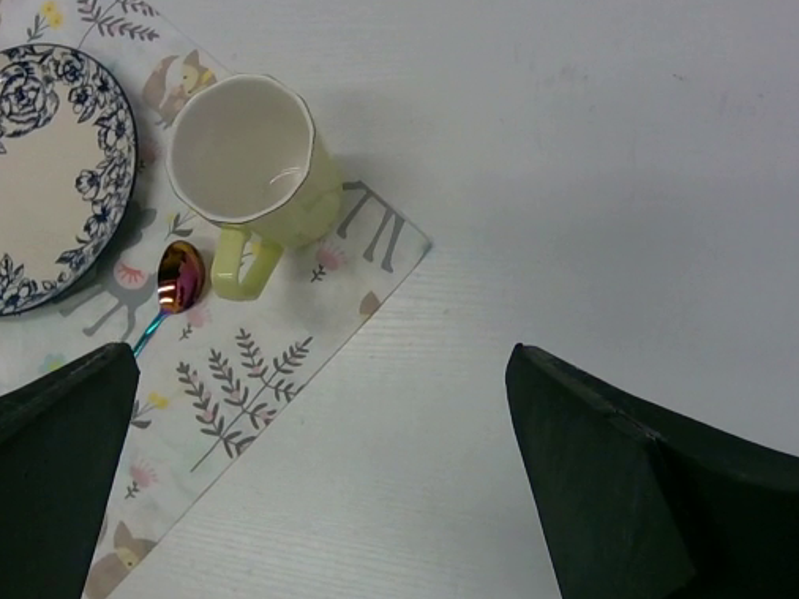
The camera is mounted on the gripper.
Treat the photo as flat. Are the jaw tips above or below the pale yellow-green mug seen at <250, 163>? below
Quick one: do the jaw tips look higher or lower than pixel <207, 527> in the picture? higher
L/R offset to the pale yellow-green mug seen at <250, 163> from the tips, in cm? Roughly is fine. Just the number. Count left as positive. 4
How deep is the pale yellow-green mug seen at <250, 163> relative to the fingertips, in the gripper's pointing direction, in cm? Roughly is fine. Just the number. 21
